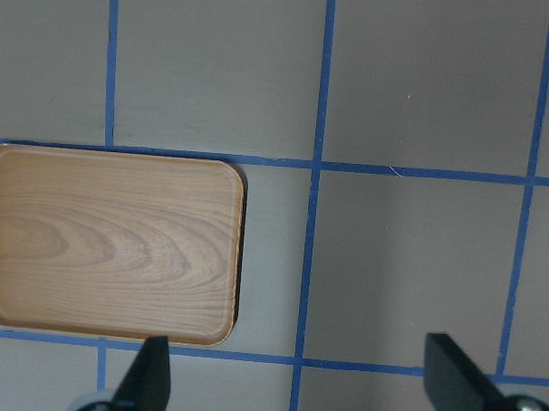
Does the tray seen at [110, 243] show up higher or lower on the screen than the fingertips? higher
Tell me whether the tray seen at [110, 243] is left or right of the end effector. left
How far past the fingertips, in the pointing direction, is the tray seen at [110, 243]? 340 mm
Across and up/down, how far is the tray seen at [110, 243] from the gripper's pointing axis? left 197 mm and down 39 mm
